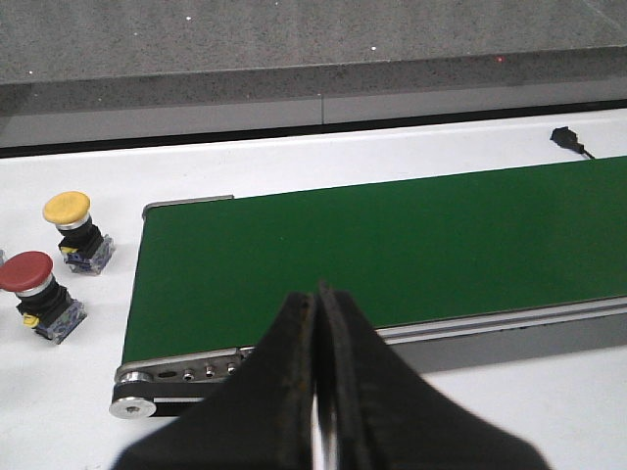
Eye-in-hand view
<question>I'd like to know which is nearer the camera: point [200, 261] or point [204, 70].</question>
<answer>point [200, 261]</answer>
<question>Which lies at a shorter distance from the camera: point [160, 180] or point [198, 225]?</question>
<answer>point [198, 225]</answer>
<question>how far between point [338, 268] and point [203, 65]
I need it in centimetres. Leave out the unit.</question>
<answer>31.4</answer>
